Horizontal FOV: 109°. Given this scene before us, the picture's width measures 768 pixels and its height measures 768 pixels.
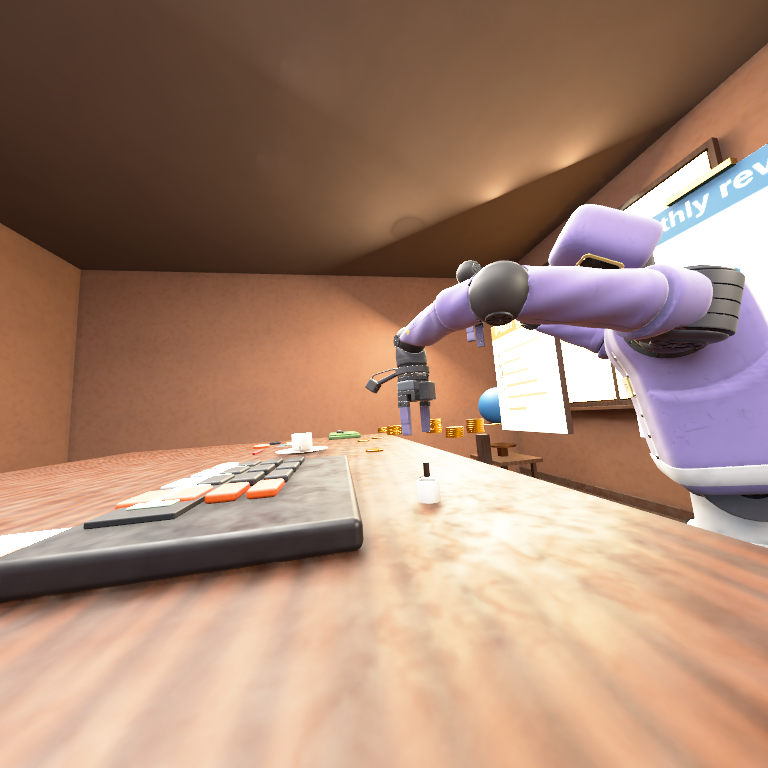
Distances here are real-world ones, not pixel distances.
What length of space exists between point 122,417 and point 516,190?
4.99 metres

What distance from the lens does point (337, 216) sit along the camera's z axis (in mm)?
2781

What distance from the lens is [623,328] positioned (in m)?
0.35

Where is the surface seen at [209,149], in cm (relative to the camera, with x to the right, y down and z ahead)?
(-130.1, -174.8, 202.7)

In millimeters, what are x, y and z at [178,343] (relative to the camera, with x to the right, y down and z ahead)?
(-2619, -516, 3467)

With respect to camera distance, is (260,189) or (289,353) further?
(289,353)

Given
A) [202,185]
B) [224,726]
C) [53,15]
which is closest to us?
[224,726]

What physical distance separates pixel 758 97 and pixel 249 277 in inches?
181.96

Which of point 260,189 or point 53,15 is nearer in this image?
point 53,15

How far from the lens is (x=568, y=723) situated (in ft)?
0.38

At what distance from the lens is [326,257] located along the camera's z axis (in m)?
3.47

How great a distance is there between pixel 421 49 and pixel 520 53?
58.9 cm

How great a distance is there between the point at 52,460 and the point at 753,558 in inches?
189.69

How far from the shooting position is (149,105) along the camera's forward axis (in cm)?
172.9

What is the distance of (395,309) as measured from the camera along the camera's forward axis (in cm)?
400.5

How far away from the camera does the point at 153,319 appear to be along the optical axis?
345.5 centimetres

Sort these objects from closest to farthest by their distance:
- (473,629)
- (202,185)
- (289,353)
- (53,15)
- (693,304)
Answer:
(473,629) < (693,304) < (53,15) < (202,185) < (289,353)

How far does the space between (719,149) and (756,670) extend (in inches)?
125.10

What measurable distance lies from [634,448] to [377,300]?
3334mm

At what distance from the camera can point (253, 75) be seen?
5.297 ft

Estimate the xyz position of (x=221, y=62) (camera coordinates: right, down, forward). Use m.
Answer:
(-0.925, -1.829, 1.548)

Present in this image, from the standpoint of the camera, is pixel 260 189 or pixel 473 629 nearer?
pixel 473 629

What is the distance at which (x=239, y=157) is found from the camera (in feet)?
6.90
